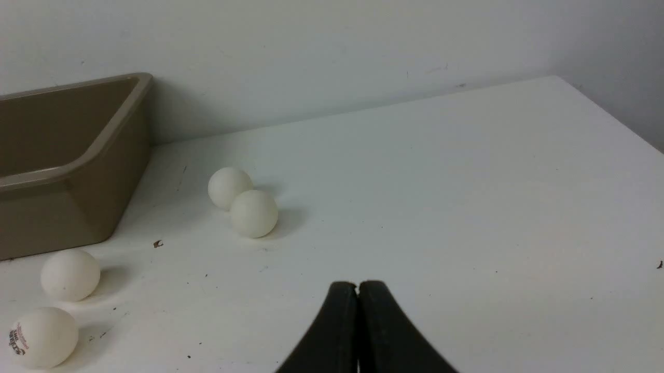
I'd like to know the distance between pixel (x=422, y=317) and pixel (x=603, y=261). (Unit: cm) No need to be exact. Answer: 13 cm
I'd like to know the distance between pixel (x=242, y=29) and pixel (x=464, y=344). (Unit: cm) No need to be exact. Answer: 41 cm
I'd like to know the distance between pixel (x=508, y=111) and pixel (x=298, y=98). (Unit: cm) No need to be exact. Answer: 25 cm
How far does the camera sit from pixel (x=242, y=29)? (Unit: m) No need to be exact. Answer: 0.52 m
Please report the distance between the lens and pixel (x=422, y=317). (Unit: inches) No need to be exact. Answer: 12 in
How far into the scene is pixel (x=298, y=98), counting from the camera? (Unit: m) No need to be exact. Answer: 0.58 m
